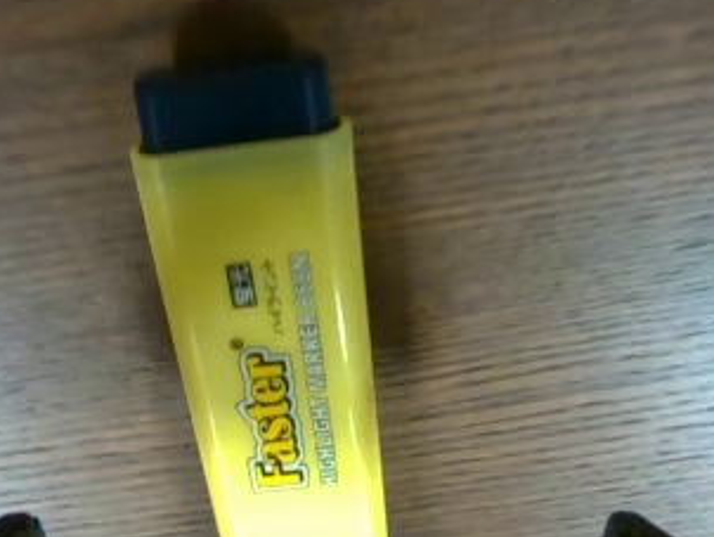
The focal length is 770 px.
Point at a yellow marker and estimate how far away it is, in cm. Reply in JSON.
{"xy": [247, 183], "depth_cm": 8.6}
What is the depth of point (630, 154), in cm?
10.1
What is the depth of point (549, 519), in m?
0.127
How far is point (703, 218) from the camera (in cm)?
10.6
